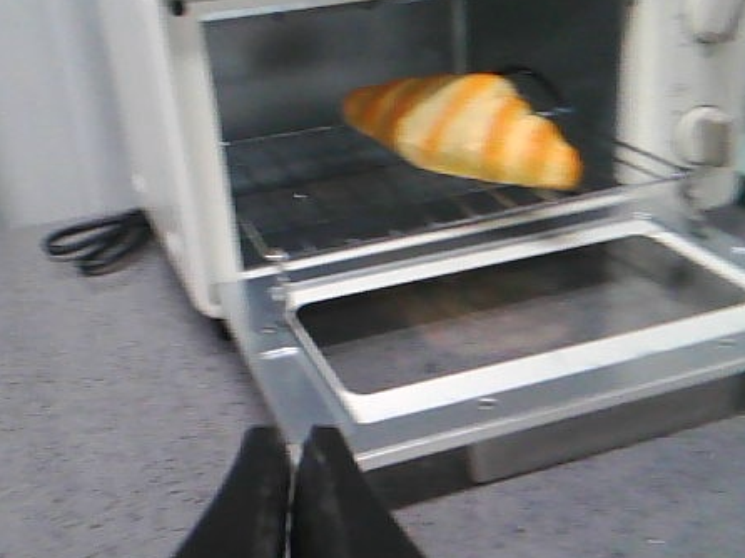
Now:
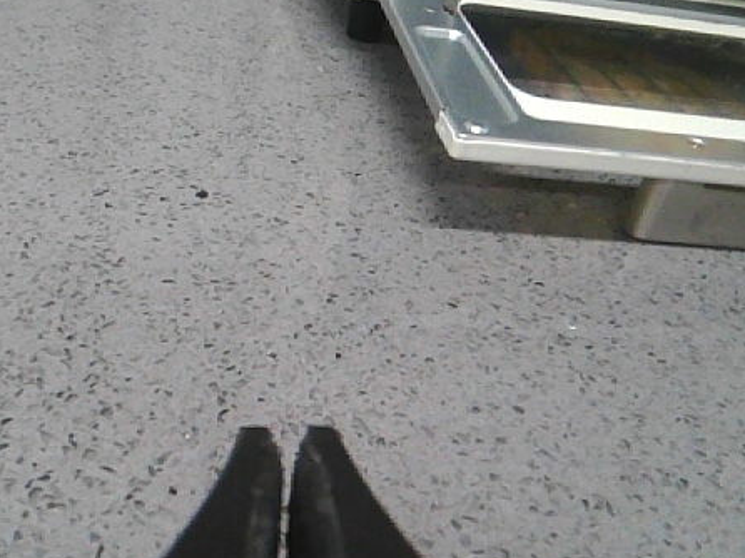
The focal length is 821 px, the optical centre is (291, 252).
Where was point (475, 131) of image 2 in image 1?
hidden
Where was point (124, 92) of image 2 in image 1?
[38, 484]
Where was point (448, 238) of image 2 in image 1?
hidden
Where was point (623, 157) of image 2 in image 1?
[438, 439]
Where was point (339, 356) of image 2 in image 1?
out of view
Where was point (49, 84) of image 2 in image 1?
out of view
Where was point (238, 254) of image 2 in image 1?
out of view
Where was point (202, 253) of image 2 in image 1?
out of view
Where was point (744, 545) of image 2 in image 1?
out of view
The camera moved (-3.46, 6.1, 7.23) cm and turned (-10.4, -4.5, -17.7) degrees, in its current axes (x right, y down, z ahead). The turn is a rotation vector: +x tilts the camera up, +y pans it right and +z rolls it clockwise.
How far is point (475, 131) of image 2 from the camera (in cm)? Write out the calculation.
Match in image 1: hidden, so can't triangulate
Depth ~ 25.0 cm
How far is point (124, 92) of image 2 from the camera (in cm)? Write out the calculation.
Match in image 1: (38, 484)
Lens distortion: small
With the camera's turn undone = (38, 484) rotated by (10.4, 4.5, 17.7) degrees = (79, 255)
Shift in y = 255 - 92 = 163 px
Pixels from centre = 255 - 252 = 3 px
Depth = (focal length * move down - pixels from centre * move ahead) / shift = (821 * 6.1 - 3 * 7.23) / 163 = (5008.1 - 21.69) / 163 = 4986.41 / 163 = 30.6 cm
